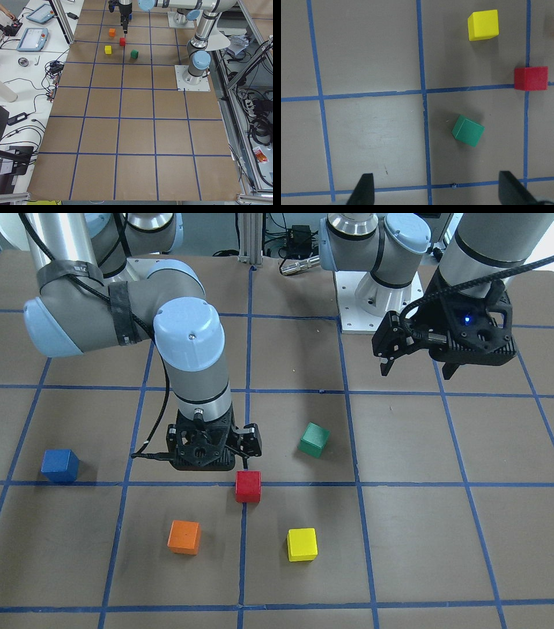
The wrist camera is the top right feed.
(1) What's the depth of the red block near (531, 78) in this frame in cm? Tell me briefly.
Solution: 42.5cm, roughly.
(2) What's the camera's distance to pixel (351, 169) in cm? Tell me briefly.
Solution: Depth: 50.4cm.
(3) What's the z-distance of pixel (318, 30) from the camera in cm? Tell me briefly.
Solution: Around 45.7cm.
